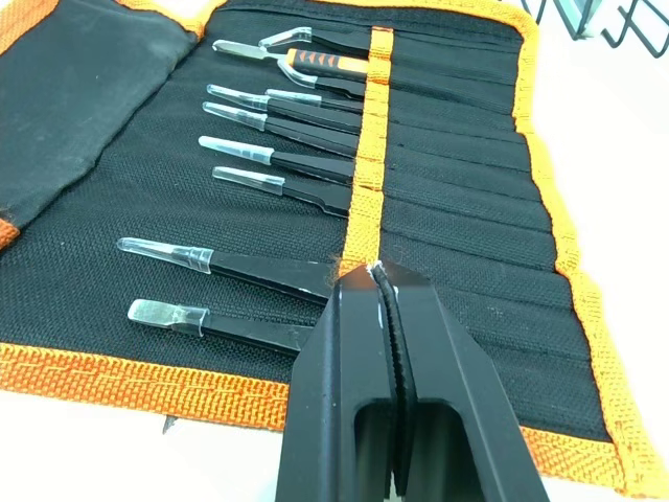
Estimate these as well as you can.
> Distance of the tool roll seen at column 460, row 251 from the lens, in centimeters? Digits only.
11.8
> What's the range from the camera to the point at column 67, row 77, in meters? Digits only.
0.154
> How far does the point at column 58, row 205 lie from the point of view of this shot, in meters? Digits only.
0.118
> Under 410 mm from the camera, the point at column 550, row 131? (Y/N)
Y.
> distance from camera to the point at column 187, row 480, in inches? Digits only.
3.2
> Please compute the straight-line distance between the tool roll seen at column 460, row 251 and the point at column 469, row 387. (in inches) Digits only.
2.5
